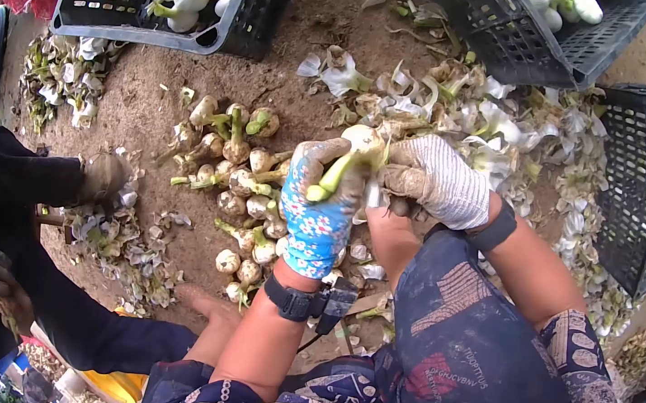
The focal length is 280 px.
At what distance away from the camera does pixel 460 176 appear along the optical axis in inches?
8.60

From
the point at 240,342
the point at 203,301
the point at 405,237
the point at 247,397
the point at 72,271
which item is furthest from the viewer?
the point at 72,271

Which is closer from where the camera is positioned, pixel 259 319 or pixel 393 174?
pixel 393 174

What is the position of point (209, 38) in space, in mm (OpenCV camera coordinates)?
(-108, -161, 221)

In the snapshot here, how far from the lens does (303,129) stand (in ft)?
1.55

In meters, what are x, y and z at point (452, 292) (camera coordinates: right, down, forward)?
(0.110, 0.075, 0.208)

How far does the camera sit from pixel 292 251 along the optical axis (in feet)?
0.89

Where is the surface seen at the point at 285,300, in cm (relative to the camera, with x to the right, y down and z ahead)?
(-3.8, 10.2, 27.1)

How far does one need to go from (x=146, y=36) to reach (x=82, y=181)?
0.46m

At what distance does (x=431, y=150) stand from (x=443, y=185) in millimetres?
33

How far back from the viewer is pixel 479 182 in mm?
227

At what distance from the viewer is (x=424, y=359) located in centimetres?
17.6

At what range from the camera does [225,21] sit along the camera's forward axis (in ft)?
0.70

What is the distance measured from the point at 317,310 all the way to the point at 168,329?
24.45 inches

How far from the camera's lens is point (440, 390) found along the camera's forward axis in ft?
0.48

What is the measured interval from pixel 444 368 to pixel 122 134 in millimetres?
685

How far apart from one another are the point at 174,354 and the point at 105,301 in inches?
15.25

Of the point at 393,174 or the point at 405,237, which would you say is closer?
the point at 393,174

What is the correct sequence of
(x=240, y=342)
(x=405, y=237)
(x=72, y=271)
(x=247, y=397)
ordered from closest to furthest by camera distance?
(x=247, y=397) → (x=240, y=342) → (x=405, y=237) → (x=72, y=271)

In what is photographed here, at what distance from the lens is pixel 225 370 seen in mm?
261

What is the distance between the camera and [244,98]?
0.45 meters

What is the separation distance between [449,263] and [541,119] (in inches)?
15.59

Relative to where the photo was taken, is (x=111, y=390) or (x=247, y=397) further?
(x=111, y=390)
